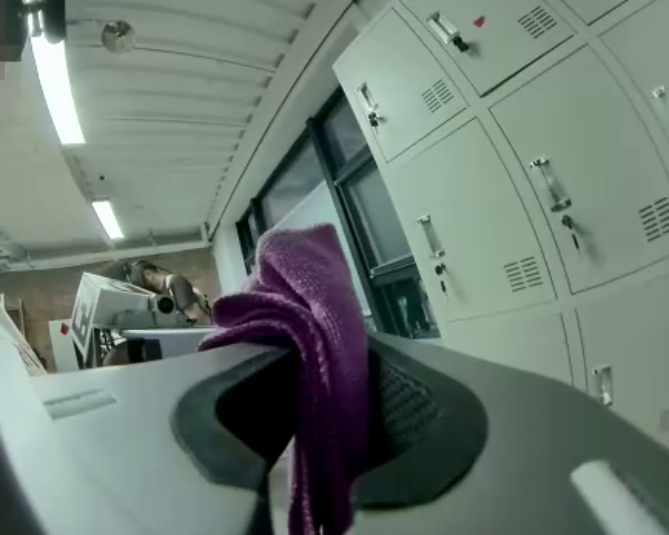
From this vantage point, how far off is the point at [369, 91]?
1) 0.91 metres
2) 0.58 metres
Answer: 2
Which is nearer to us in this shot, the point at [366, 154] or the point at [472, 216]?
1) the point at [366, 154]
2) the point at [472, 216]
Answer: 2
Who is nearer to the camera, the point at [449, 17] or the point at [210, 164]?
1) the point at [449, 17]
2) the point at [210, 164]
Answer: 1
depth from camera for the point at [302, 282]
1) 0.09 metres
2) 0.04 metres
Answer: 1
Can you tell if the point at [253, 179] is more than 5 metres away from the camera?
1) Yes
2) No
Answer: 2
Find the real distance, not the image one, between the point at [253, 179] and the point at [449, 17].
1) 2.78 metres
2) 0.85 metres
3) 5.01 metres
4) 1.54 metres
Answer: 1
What's the length of the vector from the point at [369, 91] to the point at [302, 282]?
1) 0.73 metres
2) 1.13 metres
Answer: 1
